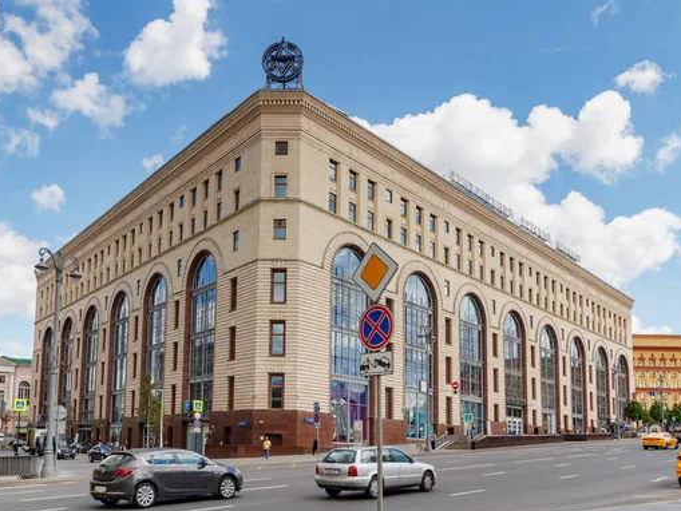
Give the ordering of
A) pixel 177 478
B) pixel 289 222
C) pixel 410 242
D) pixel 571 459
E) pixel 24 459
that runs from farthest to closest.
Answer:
pixel 410 242 > pixel 289 222 > pixel 571 459 > pixel 24 459 > pixel 177 478

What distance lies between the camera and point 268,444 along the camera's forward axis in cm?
4696

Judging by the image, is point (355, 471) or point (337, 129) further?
point (337, 129)

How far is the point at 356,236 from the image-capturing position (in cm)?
5887

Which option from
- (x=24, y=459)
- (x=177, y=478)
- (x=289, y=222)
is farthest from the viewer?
(x=289, y=222)

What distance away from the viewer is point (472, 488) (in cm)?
2526

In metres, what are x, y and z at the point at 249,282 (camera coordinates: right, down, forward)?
(-6.13, 1.85, 54.11)

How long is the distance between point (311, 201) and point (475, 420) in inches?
1208

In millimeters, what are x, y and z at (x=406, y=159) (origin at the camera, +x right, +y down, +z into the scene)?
(5362, -7828, 65898)

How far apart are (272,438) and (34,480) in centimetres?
2302

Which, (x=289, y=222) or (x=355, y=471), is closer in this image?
(x=355, y=471)

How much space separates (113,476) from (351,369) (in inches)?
1475

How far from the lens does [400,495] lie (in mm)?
23325

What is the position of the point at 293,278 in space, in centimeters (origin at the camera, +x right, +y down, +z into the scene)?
(-310, 155, 5321)

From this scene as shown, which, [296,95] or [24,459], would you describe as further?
[296,95]

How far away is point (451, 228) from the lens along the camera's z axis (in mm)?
73073

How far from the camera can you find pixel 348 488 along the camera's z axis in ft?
72.7

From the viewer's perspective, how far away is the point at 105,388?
77638 mm

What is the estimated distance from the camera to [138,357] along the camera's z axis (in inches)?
2781

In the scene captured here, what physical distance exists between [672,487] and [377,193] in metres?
39.7

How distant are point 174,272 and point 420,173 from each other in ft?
72.7

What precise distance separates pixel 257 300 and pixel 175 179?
65.3 feet

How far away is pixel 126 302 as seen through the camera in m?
77.3
